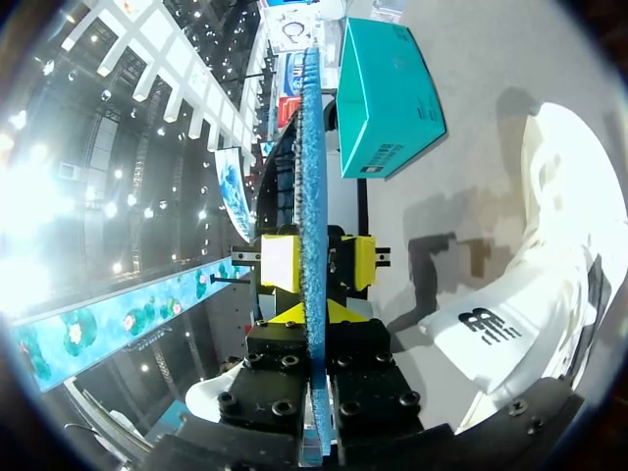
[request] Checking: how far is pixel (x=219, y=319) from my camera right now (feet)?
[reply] 21.1 ft
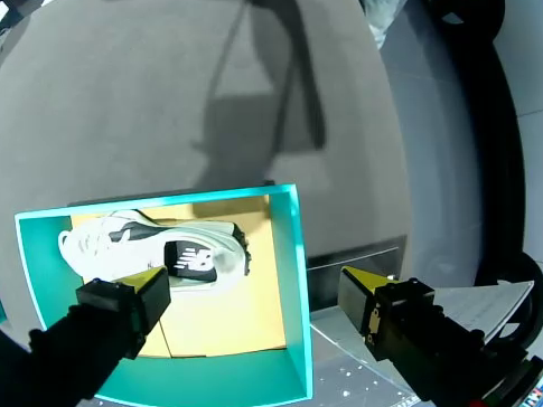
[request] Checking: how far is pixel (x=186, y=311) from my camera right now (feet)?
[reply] 1.1 ft
